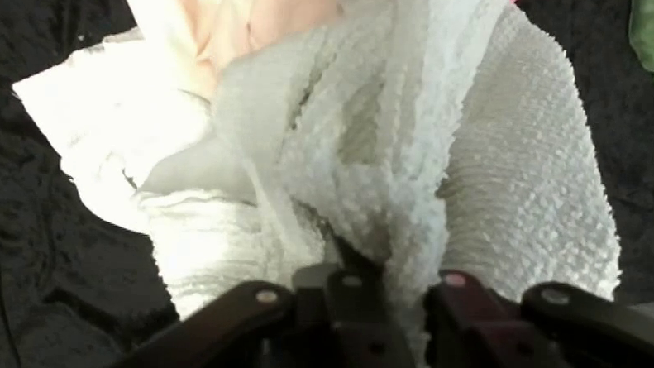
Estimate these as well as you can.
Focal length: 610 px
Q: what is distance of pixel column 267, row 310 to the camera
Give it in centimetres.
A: 11.6
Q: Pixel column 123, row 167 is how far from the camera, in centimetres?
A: 44.5
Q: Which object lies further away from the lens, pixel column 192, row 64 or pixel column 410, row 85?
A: pixel column 192, row 64
